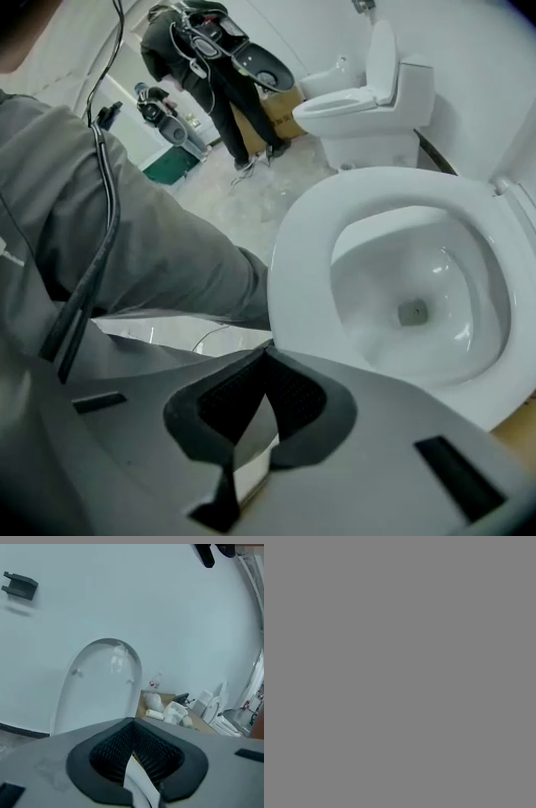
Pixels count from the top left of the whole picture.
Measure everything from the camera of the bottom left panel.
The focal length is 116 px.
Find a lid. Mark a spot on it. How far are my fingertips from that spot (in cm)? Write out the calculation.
Where the fingertips would meet: at (137, 715), depth ~ 11.0 cm
Lid: at (100, 684), depth ~ 49.1 cm
Ahead = object depth - fingertip depth = 49.1 - 11.0 = 38.1 cm
Right of the fingertips ~ -13.4 cm
Down from the fingertips ~ 4.3 cm
Straight-line distance = sqrt(ahead**2 + right**2 + down**2) = sqrt(38.1**2 + (-13.4)**2 + 4.3**2) = 40.6 cm
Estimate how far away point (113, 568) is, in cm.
54.1
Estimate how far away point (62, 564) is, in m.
0.442
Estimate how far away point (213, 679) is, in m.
1.289
